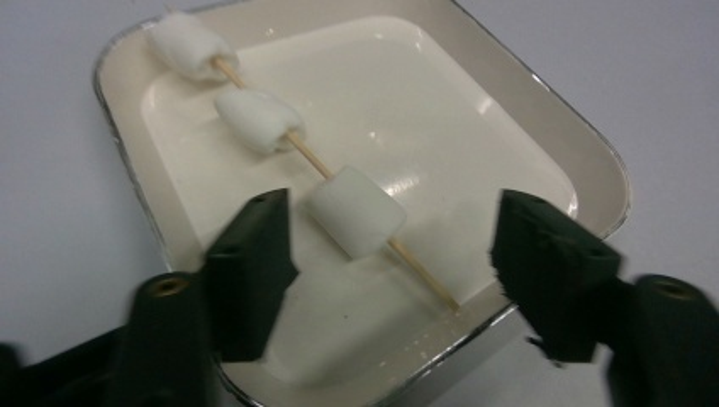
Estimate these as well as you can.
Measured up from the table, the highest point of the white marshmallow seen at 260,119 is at 2 centimetres.
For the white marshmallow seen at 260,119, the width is 2 centimetres.
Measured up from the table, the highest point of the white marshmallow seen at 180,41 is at 2 centimetres.
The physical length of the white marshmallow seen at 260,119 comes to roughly 3 centimetres.
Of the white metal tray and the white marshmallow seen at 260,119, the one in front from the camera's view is the white marshmallow.
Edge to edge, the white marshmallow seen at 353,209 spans 3 centimetres.
